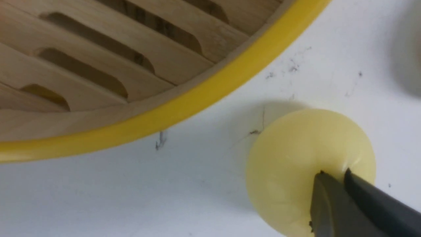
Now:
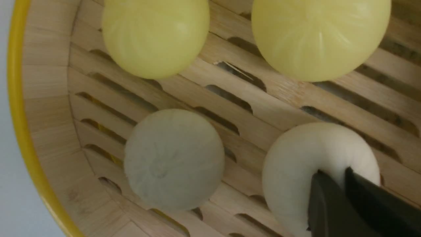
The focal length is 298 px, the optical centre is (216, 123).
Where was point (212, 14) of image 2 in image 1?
out of view
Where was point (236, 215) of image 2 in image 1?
[40, 17]
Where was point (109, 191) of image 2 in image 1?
out of view
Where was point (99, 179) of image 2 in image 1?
out of view
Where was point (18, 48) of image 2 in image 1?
out of view
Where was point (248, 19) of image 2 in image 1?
out of view
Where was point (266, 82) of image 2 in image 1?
out of view
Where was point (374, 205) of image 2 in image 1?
on the gripper
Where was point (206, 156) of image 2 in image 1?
out of view
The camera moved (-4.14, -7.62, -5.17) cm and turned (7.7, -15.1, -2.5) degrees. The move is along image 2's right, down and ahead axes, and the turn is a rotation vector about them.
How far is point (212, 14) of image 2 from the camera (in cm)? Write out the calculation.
Match in image 1: out of view, so can't triangulate
Depth ≈ 15.5 cm
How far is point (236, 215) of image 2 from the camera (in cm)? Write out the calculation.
Match in image 1: (40, 17)
Lens distortion: small
Corrected for the turn = (40, 17) rotated by (-7.7, 15.1, 2.5) degrees = (141, 64)
Parallax in y = 64 − 215 = -151 px
Pixels from centre = 64 − 123 = -59 px
Depth = (focal length × move down − pixels from centre × move ahead) ÷ parallax = (298 × (-7.62) − (-59) × (-5.17)) ÷ (-151) = (-2270.76 − 305.03) ÷ (-151) = -2575.79 ÷ (-151) = 17.1 cm
